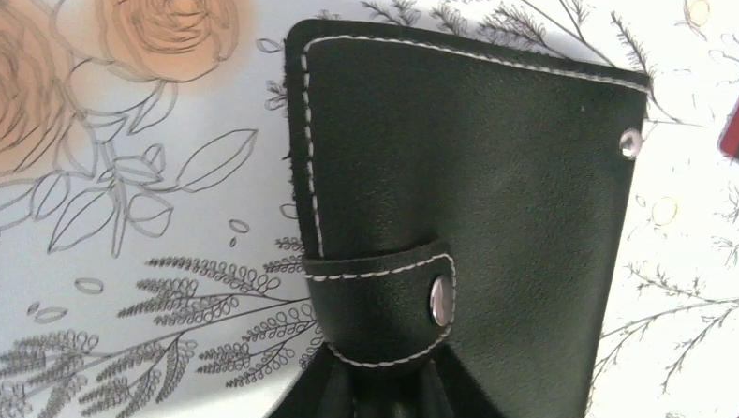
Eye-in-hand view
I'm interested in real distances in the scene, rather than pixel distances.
What is the direct line distance between the spot at 507,128 and the spot at 410,106?
Answer: approx. 0.025 m
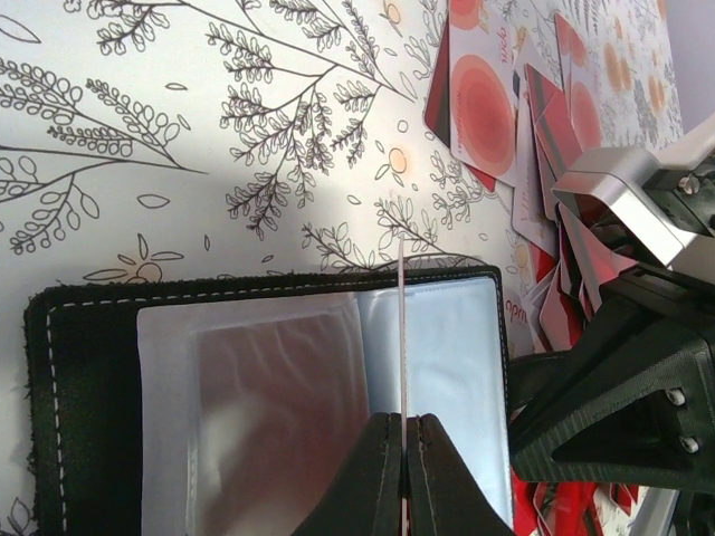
What is the direct line distance between the spot at 599,141 and the spot at 518,376?
Answer: approx. 0.206 m
